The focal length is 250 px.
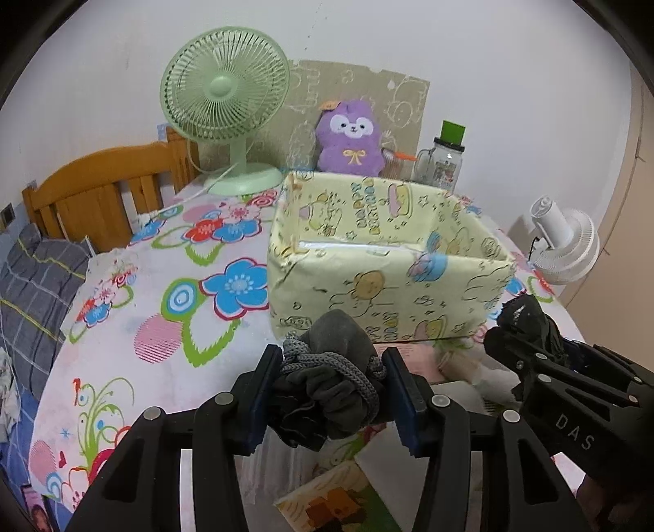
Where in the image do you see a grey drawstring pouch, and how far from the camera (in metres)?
[331, 368], 0.091 metres

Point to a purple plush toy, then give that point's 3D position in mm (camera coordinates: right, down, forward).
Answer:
(352,137), at (45, -298, 442)

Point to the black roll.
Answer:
(525, 315)

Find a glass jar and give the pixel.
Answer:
(444, 162)

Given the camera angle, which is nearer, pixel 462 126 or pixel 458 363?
pixel 458 363

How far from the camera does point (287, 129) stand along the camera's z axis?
0.516 meters

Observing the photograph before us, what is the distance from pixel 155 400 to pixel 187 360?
0.048 meters

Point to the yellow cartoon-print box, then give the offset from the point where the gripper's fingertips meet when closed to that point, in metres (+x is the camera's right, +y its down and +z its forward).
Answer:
(384, 282), offset (0.035, -0.037, 0.027)

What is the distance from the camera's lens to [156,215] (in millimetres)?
363

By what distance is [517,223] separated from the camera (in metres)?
0.705

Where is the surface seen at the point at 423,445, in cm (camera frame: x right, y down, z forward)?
(2.9, 4.9, 6.2)

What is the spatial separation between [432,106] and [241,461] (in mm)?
737

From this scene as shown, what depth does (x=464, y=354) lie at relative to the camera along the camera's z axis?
0.695 feet

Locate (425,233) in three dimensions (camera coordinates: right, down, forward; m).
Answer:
(0.124, -0.069, 0.306)

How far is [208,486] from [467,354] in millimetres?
240

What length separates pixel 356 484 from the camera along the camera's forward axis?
0.106 metres

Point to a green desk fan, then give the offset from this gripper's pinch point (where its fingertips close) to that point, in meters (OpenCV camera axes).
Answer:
[225, 107], offset (-0.161, -0.311, 0.160)

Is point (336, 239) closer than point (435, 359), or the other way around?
point (435, 359)

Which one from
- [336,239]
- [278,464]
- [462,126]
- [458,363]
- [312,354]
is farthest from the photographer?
[462,126]

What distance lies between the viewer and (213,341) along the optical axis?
20.5 centimetres

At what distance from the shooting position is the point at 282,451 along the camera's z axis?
0.471 feet

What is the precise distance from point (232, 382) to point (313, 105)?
1.911 feet

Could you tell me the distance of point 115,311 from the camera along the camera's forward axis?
0.682 feet
